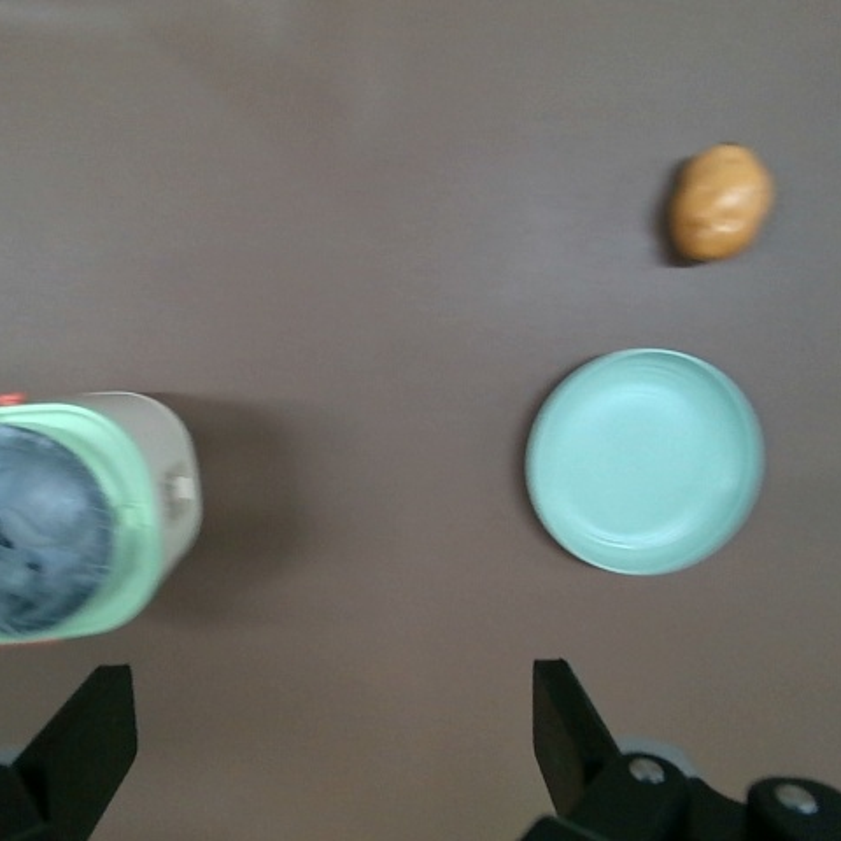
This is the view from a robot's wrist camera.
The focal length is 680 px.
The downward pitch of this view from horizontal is 82 degrees.
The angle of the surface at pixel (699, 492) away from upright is 82 degrees.
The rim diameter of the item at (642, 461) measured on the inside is 7 in.
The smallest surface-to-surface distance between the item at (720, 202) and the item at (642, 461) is 3 in.
